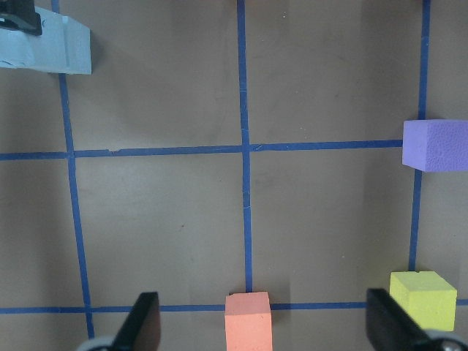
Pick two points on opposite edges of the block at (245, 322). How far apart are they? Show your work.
Real span ≈ 5.9 cm
Edge pixels: (225, 323), (271, 321)
Span in the image = √((271 - 225)² + (323 - 321)²) = 46 px
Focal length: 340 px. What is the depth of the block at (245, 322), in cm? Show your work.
Distance = focal length · real span / span in the image = 340 · 5.9 / 46 = 43.6 cm
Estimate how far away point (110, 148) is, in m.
0.472
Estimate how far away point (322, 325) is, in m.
0.510
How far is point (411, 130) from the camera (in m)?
0.436
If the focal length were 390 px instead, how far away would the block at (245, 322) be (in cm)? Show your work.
Distance = focal length · real span / span in the image = 390 · 5.9 / 46 = 50.0 cm
